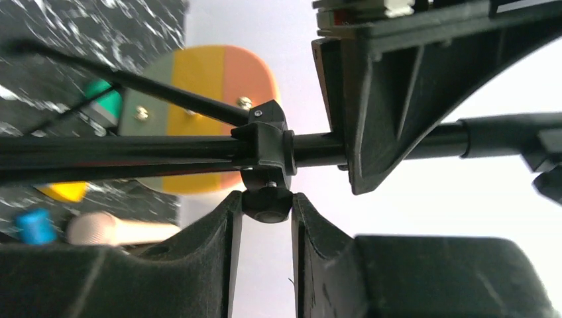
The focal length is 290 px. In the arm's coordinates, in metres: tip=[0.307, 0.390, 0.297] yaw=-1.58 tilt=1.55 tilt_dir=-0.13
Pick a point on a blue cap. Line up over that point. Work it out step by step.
Blue cap: pixel (38, 233)
Spot straight below the gripper: (266, 195)
Error right in the picture ~ 0.107 m, ignoring height (the point only appears left of the landing spot because of the viewpoint)
Error up in the picture ~ 0.033 m, ignoring height (the point only appears below the landing spot because of the viewpoint)
Picture right, in the arm's axes = (cos(yaw), sin(yaw)) = (cos(-1.58), sin(-1.58)) = (-0.009, -1.000)
Picture up, in the arm's axes = (-sin(yaw), cos(yaw)) = (1.000, -0.009)
Move = error right * picture right + error up * picture up = 0.107 * (-0.009, -1.000) + 0.033 * (1.000, -0.009) = (0.032, -0.107) m
Target = tip + move = (0.307, 0.390) + (0.032, -0.107) = (0.339, 0.283) m
Distance to move = sqrt(0.032**2 + (-0.107)**2) = 0.112 m
Lined up before moving (within 0.02 m)? 0.112 >= 0.02, so no
